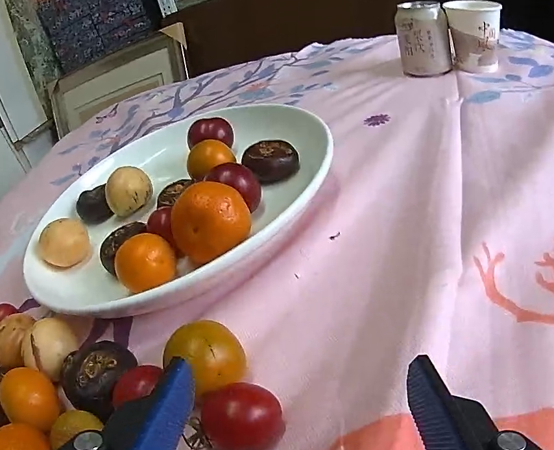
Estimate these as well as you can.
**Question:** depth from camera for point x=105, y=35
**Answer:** I'd say 137.9 centimetres.

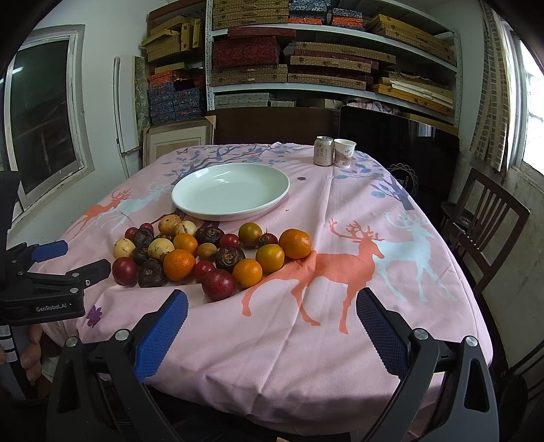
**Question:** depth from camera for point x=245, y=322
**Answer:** I'd say 20.9 centimetres.

